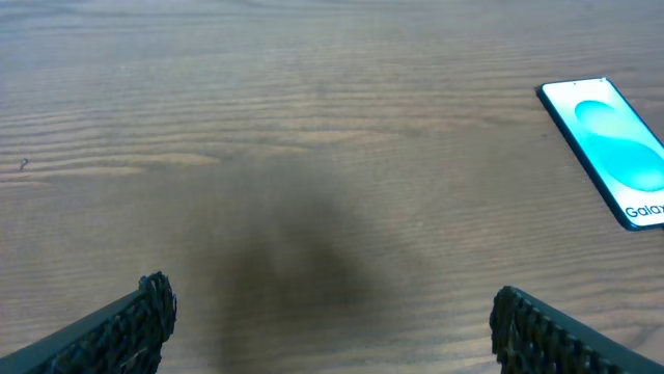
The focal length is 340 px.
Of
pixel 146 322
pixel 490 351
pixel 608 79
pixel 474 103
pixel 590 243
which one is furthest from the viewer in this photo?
pixel 608 79

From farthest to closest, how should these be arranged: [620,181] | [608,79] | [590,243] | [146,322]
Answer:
[608,79]
[620,181]
[590,243]
[146,322]

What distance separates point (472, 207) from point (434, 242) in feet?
0.15

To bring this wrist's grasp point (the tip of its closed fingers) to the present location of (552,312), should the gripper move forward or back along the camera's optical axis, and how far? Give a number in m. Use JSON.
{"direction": "back", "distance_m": 0.018}

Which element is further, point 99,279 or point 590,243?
point 590,243

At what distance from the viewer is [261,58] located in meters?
0.35

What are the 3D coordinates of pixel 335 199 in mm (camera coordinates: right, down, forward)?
(1, 10, 265)

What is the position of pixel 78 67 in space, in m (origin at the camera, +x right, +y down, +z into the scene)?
(-0.259, -0.122, 0.338)

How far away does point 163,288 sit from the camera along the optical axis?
0.316ft

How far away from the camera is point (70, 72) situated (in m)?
0.33

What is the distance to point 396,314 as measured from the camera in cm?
22.1

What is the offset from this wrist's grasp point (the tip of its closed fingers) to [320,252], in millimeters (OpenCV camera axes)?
(-9, 13, 147)

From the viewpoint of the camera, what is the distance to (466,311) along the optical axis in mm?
223

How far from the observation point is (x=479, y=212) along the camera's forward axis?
0.861 feet

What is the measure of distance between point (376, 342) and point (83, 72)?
37.0 cm

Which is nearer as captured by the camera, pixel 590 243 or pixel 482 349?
pixel 482 349

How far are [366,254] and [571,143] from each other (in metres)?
0.21

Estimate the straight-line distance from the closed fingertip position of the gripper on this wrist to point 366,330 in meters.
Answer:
0.14

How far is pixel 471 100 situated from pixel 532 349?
0.945 ft

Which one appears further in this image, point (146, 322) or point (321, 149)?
point (321, 149)

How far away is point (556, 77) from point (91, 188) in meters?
0.45

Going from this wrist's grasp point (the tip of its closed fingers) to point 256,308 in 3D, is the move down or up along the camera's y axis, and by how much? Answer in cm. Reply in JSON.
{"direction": "down", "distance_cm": 4.5}

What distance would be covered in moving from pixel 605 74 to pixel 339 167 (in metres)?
0.31

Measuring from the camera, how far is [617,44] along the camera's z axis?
0.38 meters

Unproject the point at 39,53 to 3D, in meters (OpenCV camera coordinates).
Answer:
(-0.306, -0.139, 0.347)

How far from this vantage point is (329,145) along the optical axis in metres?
0.29

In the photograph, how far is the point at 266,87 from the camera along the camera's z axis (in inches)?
12.90
